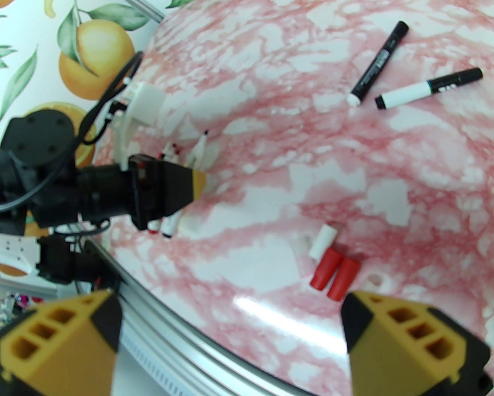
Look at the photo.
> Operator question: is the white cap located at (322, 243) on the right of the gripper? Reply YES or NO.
YES
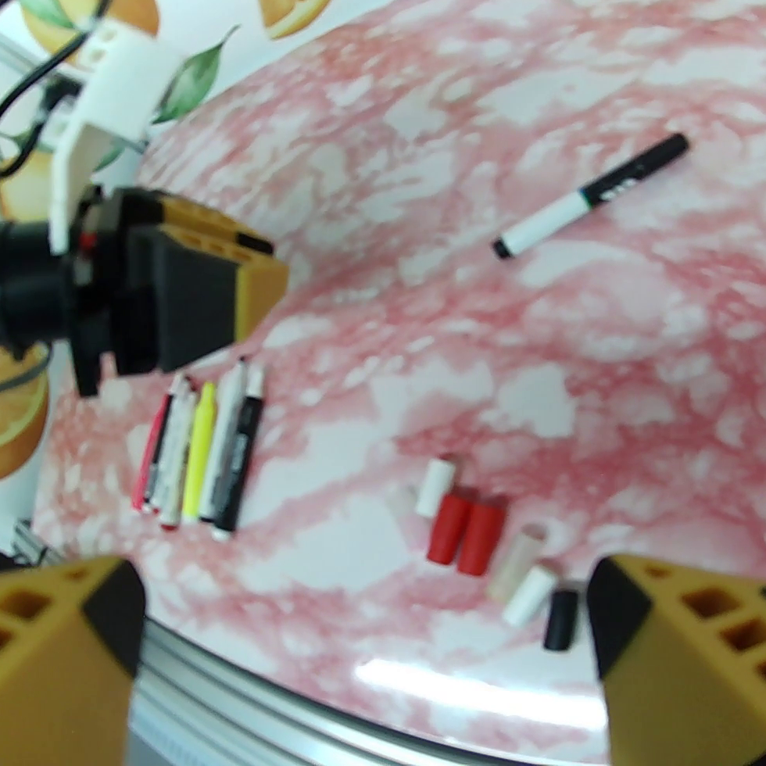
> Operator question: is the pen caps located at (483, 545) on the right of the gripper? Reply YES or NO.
YES
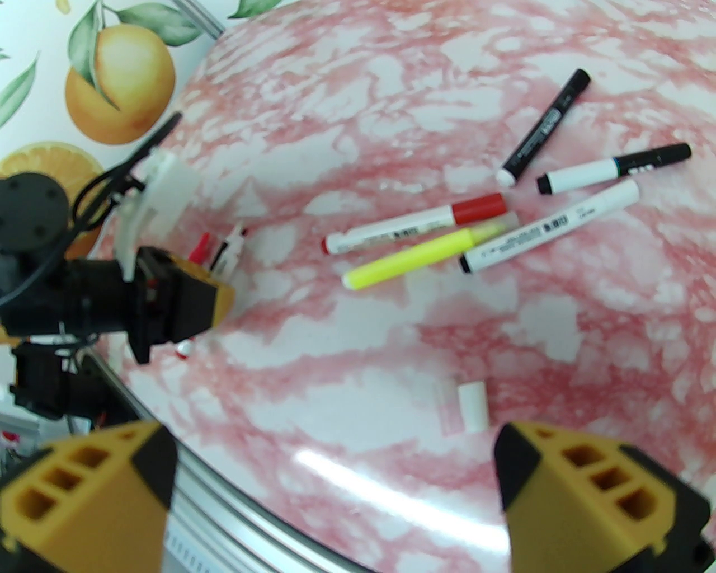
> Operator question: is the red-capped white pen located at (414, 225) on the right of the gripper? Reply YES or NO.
YES
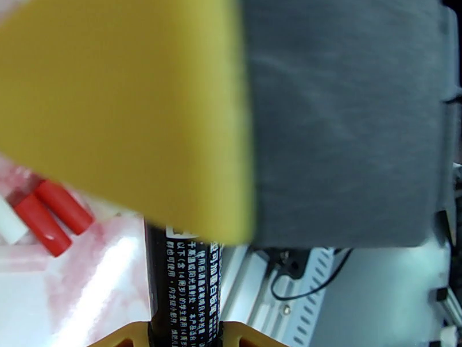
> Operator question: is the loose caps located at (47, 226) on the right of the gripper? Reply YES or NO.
NO
